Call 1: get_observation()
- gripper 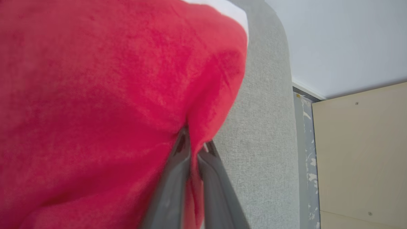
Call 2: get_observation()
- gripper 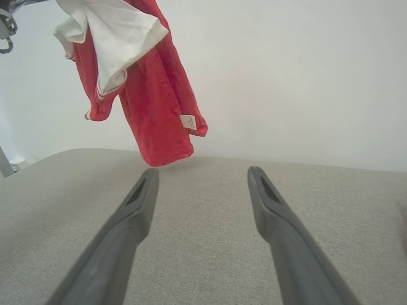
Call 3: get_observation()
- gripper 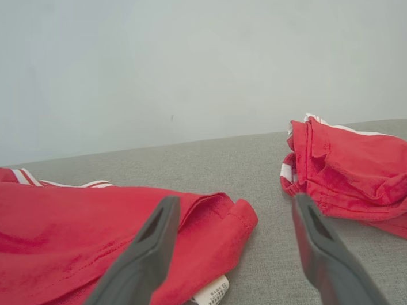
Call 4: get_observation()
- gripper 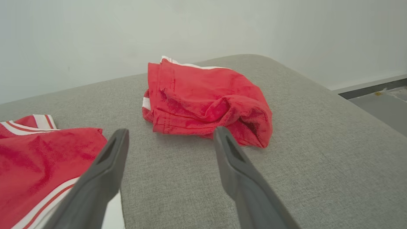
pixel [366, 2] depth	0.75 meters
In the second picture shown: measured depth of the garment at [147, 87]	0.33 meters
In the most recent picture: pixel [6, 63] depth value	0.50 meters
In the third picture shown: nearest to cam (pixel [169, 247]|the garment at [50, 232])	Pixel [169, 247]
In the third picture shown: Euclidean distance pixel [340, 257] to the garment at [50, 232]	0.26 meters
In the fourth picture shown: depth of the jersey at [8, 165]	0.20 meters
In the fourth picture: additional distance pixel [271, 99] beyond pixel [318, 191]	0.13 meters
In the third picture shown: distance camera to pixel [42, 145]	0.73 meters
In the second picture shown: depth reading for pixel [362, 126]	0.52 meters
